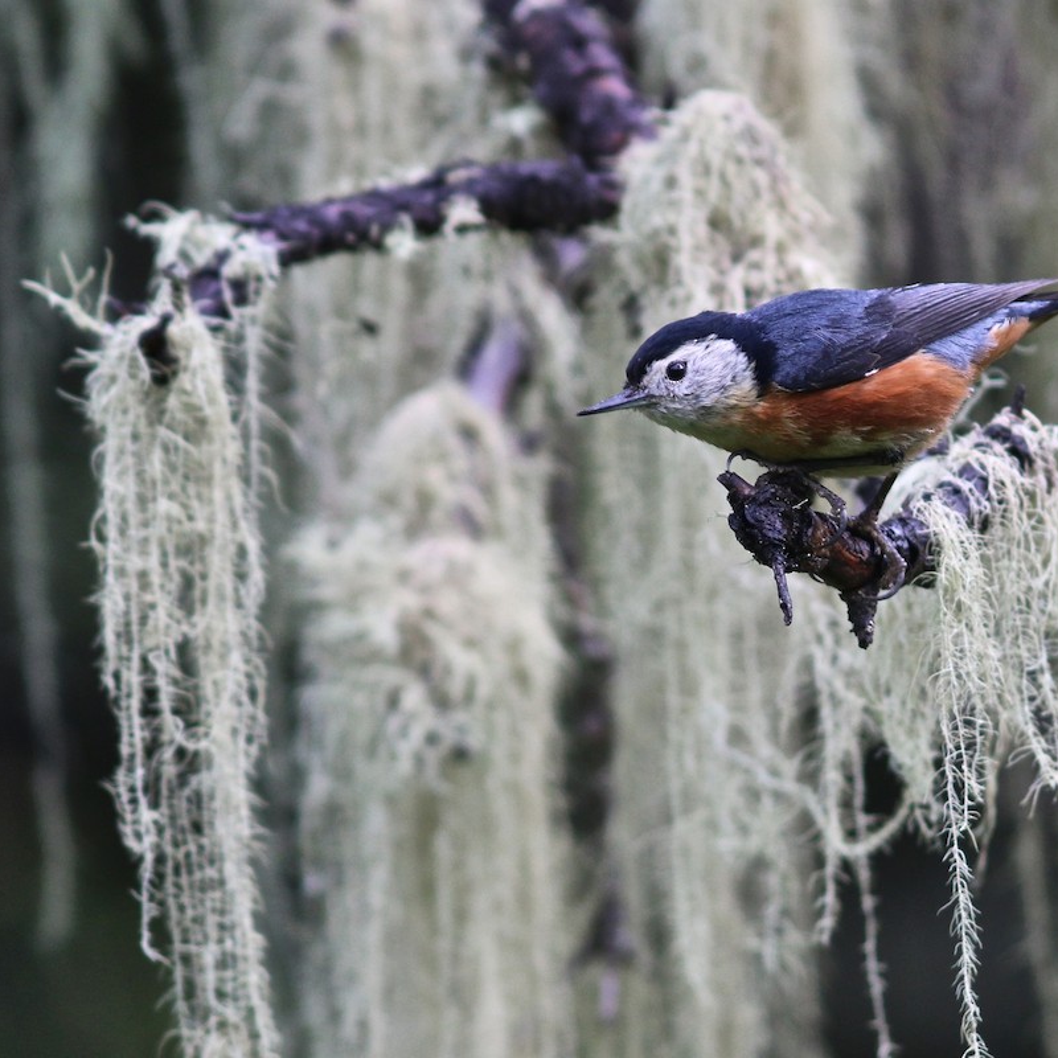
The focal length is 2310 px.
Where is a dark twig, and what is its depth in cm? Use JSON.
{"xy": [856, 542], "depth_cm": 47.8}
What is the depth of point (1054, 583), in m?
0.513
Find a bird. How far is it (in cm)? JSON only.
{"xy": [833, 370], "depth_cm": 51.4}
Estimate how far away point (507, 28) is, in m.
0.656
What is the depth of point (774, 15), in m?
0.626
